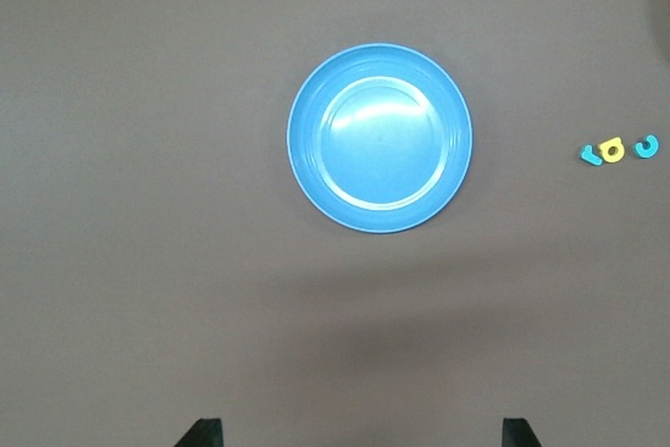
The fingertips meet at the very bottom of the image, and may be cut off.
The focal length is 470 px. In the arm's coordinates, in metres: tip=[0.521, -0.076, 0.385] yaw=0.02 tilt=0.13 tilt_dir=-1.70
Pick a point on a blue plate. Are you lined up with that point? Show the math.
Blue plate: at (378, 125)
Spot straight below the gripper: (391, 232)
Gap right in the picture ≈ -0.012 m
Gap up in the picture ≈ 0.118 m
Picture right, in the arm's axes = (cos(yaw), sin(yaw)) = (cos(0.02), sin(0.02)) = (1.000, 0.020)
Picture up, in the arm's axes = (-sin(yaw), cos(yaw)) = (-0.020, 1.000)
Move = gap right × picture right + gap up × picture up = -0.012 × (1.000, 0.020) + 0.118 × (-0.020, 1.000) = (-0.014, 0.118) m
New position = tip + move = (0.521, -0.076) + (-0.014, 0.118) = (0.507, 0.042) m
Length of the move = √((-0.014)² + 0.118²) = 0.119 m
Lined up (within 0.02 m)? 0.119 ≥ 0.02, so no
